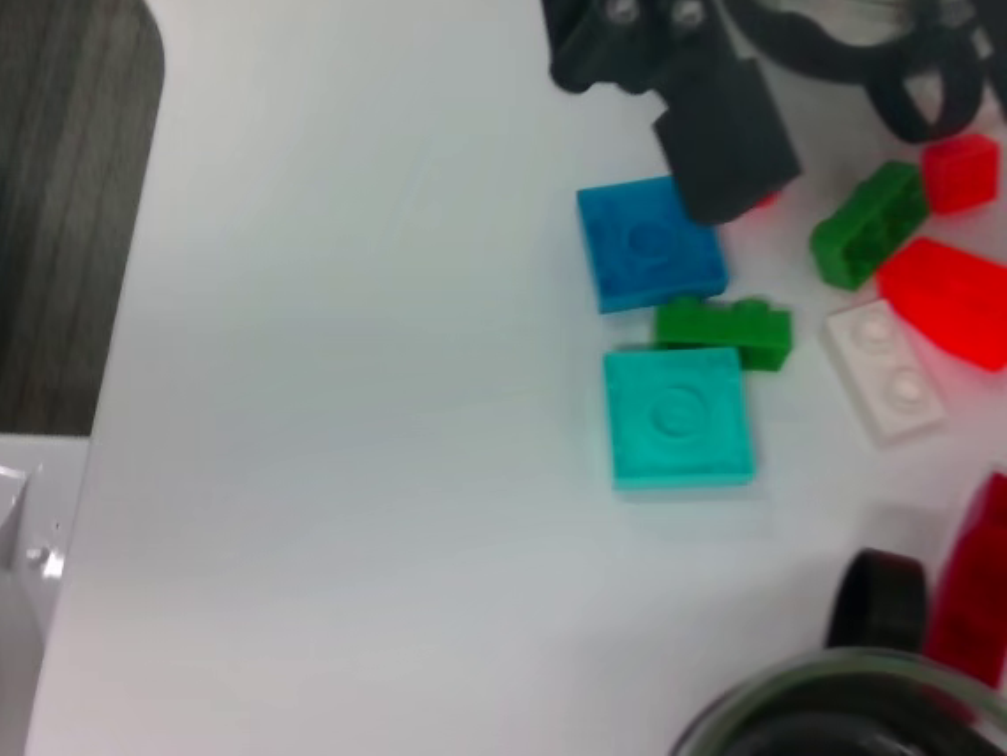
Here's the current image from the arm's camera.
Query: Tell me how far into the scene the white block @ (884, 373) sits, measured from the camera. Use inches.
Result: I'd estimate 10.1 inches.
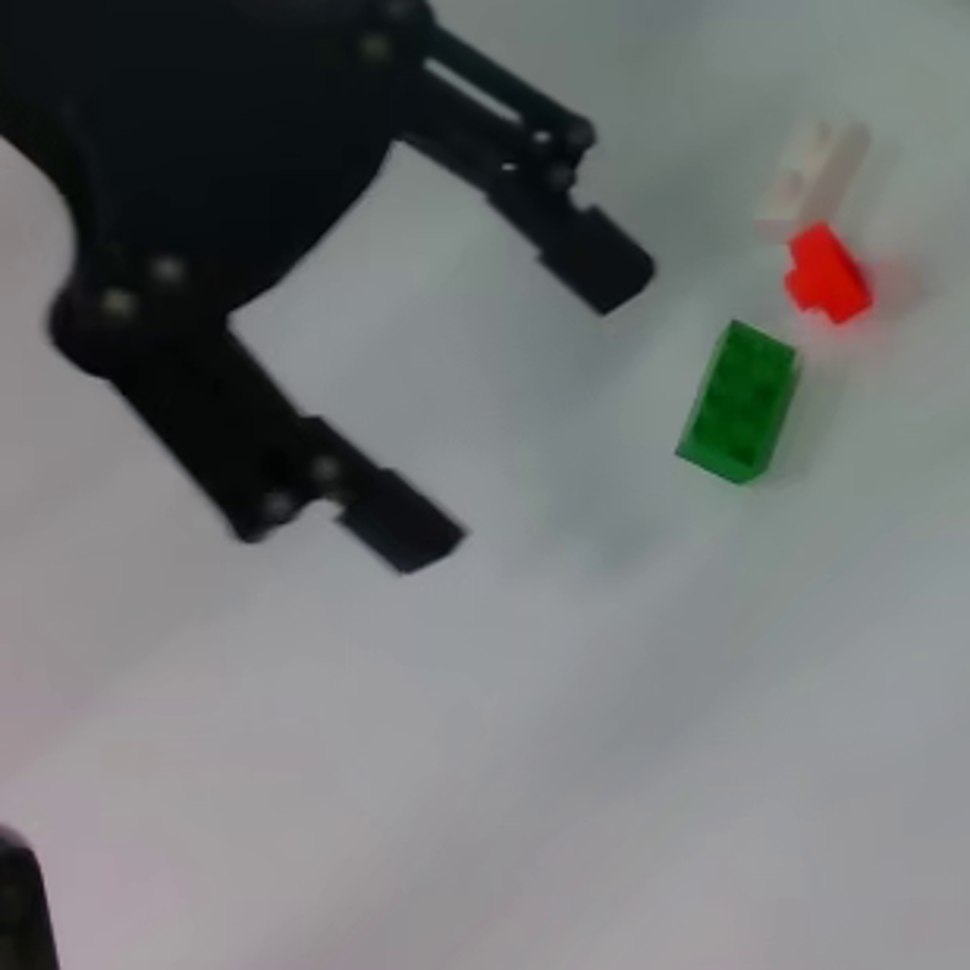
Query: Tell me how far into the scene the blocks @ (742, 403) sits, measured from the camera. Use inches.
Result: I'd estimate 15.6 inches.
